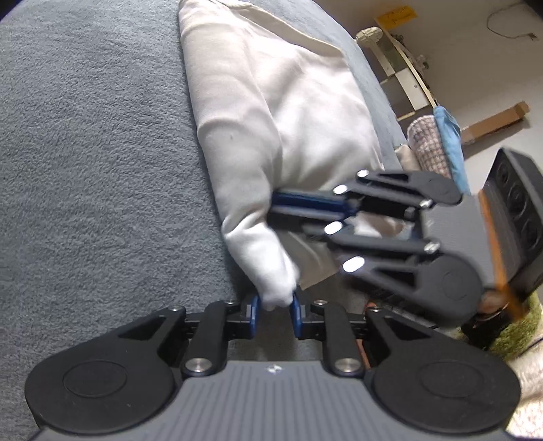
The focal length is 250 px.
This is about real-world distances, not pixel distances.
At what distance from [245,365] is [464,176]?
20.68 inches

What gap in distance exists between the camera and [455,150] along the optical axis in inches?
15.67

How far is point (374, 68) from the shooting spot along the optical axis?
1.28 meters

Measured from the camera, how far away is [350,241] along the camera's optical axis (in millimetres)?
130

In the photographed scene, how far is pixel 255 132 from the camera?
0.494 feet

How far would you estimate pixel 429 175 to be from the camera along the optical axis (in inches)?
6.09

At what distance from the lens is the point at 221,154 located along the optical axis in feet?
0.47

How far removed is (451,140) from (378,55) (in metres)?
1.26

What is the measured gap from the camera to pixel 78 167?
0.10 meters

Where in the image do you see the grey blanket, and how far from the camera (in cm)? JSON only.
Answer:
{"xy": [95, 142], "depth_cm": 10.5}

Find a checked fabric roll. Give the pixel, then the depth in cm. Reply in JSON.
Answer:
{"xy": [427, 142], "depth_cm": 45.0}

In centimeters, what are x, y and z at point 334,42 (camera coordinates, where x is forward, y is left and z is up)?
(50.9, -16.1, 49.1)

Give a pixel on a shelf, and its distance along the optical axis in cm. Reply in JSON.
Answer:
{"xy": [403, 78], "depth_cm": 111.8}

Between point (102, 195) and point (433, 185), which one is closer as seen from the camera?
point (102, 195)

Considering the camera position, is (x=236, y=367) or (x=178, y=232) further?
(x=178, y=232)

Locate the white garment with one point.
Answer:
[271,112]

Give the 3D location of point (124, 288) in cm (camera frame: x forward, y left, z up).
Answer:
(10.5, 7.1, -2.7)

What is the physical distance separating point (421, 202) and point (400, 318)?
0.280 ft

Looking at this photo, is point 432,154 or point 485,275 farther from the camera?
point 432,154

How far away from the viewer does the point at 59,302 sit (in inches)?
3.14

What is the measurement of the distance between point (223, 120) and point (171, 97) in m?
0.05
